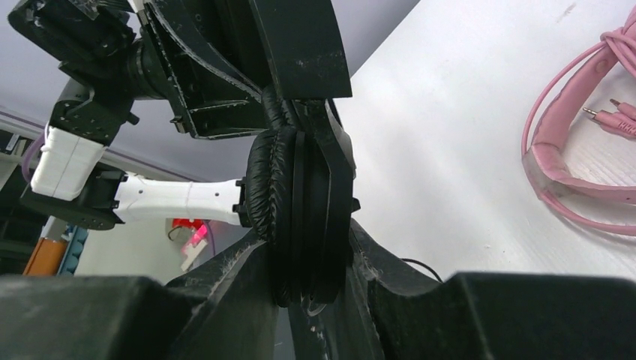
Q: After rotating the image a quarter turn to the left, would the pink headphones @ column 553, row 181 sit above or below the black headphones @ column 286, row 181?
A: above
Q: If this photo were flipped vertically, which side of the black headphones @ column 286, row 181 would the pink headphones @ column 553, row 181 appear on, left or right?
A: right
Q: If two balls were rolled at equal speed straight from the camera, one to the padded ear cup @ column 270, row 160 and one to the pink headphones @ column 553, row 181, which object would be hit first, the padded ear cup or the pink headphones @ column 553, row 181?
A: the padded ear cup
